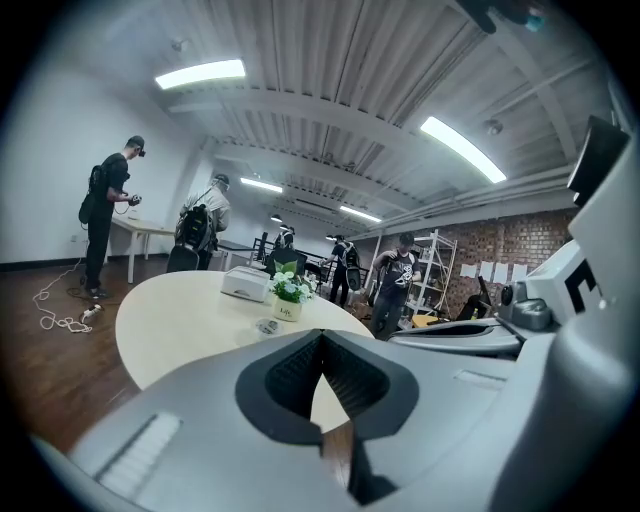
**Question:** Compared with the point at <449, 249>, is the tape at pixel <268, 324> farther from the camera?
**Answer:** no

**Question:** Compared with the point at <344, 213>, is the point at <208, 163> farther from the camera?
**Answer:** no

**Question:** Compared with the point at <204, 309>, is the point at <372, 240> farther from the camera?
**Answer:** yes

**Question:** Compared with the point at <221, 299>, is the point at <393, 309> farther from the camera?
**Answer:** yes

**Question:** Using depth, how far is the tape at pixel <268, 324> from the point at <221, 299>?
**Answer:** 0.9 feet

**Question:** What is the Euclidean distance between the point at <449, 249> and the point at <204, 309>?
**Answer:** 11.5 feet

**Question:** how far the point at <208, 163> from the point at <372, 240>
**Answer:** 17.3 feet

